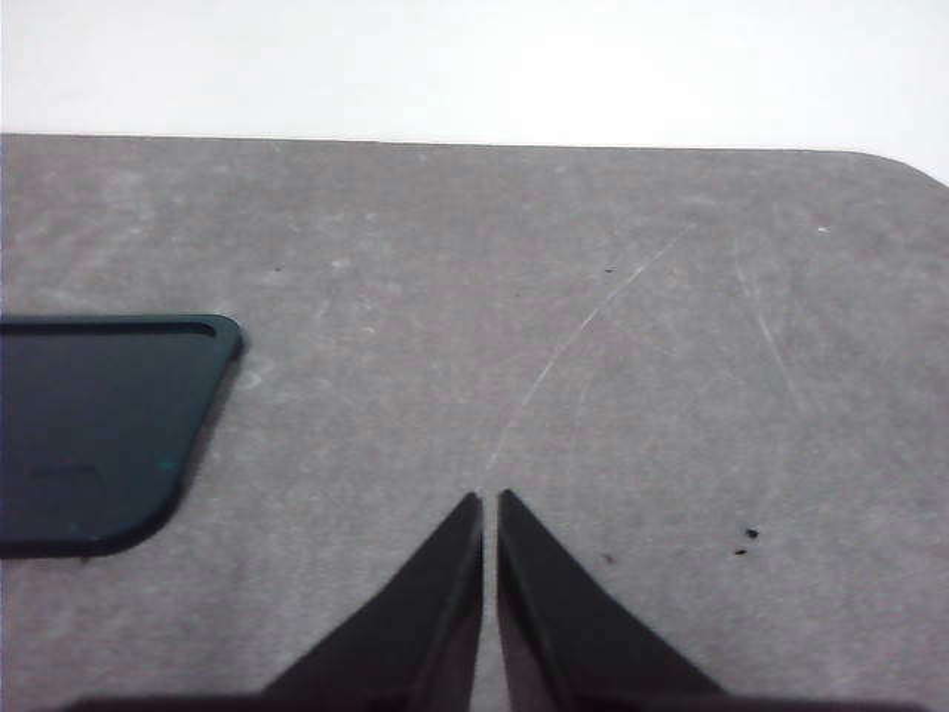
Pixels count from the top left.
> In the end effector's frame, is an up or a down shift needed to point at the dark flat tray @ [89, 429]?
down
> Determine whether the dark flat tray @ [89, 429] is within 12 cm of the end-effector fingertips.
nope
